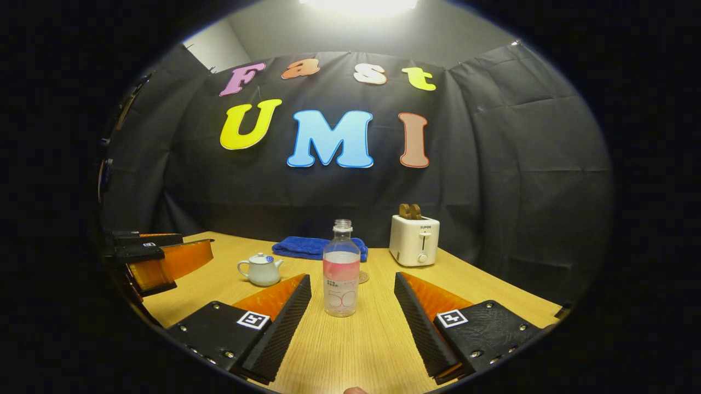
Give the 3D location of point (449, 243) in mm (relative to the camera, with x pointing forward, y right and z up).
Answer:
(691, 447, -220)

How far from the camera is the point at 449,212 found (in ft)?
2.291

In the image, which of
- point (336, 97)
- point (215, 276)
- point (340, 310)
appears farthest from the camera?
point (336, 97)

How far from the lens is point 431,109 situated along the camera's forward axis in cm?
72.8

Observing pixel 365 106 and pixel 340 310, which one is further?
pixel 365 106

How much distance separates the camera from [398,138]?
70.8 centimetres

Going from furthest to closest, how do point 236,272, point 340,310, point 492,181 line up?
1. point 492,181
2. point 236,272
3. point 340,310

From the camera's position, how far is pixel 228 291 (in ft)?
0.801

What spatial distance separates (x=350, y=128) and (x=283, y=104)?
371 mm

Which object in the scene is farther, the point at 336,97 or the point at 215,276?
the point at 336,97

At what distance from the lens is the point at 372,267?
48.8cm

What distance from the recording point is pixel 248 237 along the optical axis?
2.226 ft

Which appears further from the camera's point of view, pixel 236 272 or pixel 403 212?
pixel 403 212

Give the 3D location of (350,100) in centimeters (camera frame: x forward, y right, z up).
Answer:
(70.2, -1.2, 55.0)

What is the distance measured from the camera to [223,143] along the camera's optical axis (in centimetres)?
63.0

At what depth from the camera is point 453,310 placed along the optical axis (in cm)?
6.5

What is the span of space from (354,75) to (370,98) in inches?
8.70

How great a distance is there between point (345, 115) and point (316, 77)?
35.8cm

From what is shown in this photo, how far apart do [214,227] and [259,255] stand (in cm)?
58.6

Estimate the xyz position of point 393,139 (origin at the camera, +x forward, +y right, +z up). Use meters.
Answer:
(0.706, 0.178, 0.311)

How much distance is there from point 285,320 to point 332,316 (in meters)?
0.216

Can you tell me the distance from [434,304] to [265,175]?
2.437ft

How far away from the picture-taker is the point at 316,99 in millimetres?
687
